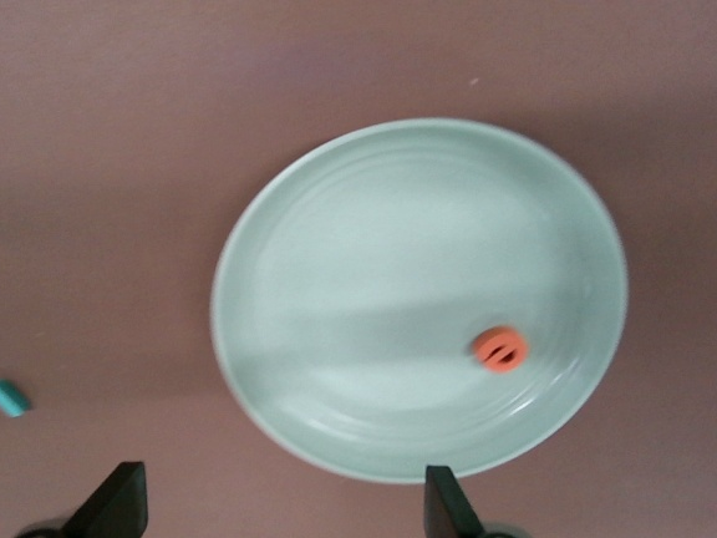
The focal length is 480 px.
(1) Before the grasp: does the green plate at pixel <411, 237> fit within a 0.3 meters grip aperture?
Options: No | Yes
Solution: Yes
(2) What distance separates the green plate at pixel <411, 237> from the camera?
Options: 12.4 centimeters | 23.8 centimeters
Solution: 23.8 centimeters
